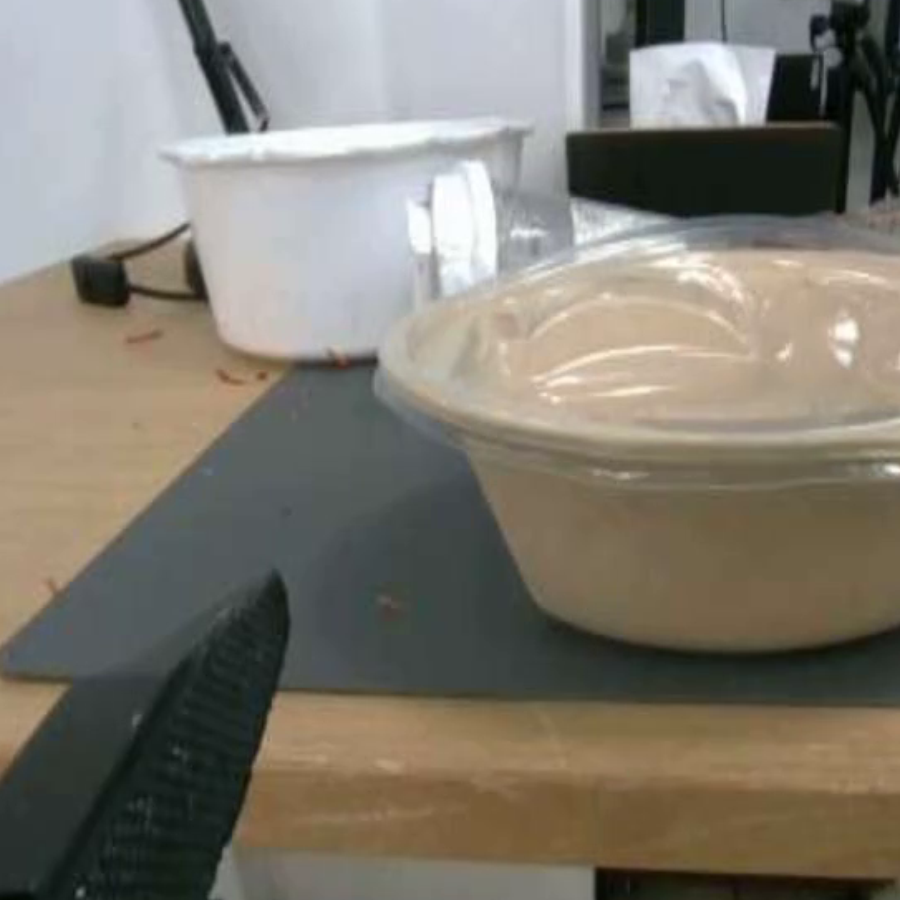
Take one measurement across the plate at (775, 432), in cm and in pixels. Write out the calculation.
Physical size ≈ 13.1 cm
Edge pixels: (764, 222), (787, 648)
Size in pixels = √((787 - 764)² + (648 - 222)²) = 427 px
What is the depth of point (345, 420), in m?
0.39
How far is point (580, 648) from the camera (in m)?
0.24
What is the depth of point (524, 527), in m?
0.22
